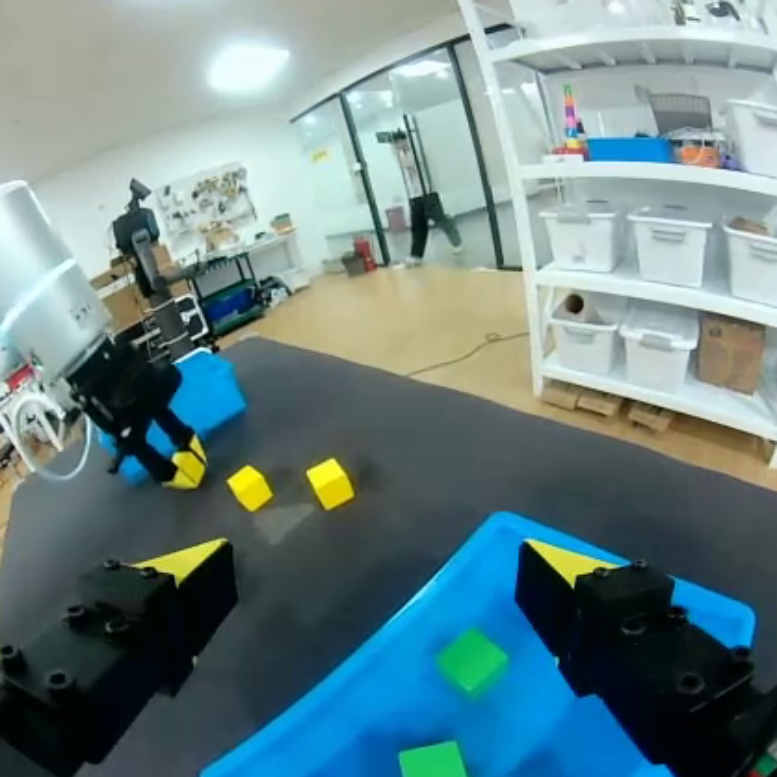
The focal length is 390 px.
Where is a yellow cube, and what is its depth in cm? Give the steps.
Position in the image: (329, 482)
Edge pixels: (321, 463), (341, 505)
Apparent span = √((341 - 321)² + (505 - 463)²) = 47 px
Physical span ≈ 4.3 cm
Depth = focal length · physical span / apparent span = 390 · 4.3 / 47 = 35.7 cm
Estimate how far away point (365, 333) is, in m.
2.712
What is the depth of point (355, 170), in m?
3.630
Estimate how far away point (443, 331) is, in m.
2.436
